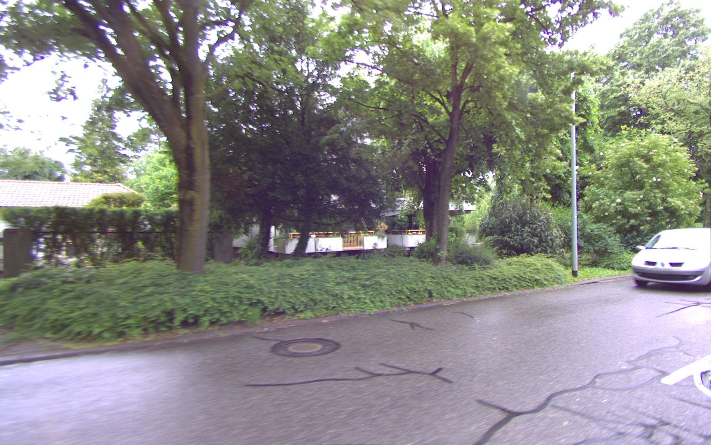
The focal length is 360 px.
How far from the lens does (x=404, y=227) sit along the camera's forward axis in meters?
28.7

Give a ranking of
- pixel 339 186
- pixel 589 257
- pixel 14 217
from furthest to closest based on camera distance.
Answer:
pixel 589 257
pixel 339 186
pixel 14 217

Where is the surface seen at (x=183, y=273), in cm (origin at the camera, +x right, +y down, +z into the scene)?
(-313, 84, 655)

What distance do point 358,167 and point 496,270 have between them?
17.6 feet

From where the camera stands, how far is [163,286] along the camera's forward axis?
619 centimetres

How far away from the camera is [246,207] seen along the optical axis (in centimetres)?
1220

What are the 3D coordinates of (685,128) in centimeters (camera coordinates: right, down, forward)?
(2042, -576, 2274)

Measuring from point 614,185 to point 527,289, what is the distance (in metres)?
10.5

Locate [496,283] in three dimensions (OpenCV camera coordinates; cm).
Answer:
(365, 149, 968)

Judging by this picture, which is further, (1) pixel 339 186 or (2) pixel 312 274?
(1) pixel 339 186

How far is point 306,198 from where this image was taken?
40.8 feet

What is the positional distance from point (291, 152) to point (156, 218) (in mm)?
4132

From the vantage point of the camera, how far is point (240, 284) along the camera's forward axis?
647 cm

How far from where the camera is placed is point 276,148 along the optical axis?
35.4 feet

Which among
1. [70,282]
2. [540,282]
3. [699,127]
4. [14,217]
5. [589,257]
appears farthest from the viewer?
[699,127]

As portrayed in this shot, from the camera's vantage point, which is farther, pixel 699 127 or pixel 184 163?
pixel 699 127

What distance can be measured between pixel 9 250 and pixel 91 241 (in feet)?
4.95

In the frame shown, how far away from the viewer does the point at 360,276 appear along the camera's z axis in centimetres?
820

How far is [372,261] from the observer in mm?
9187

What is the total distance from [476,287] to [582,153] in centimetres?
1603

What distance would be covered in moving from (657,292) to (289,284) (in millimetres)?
8712

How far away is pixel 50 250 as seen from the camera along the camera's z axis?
28.9 ft
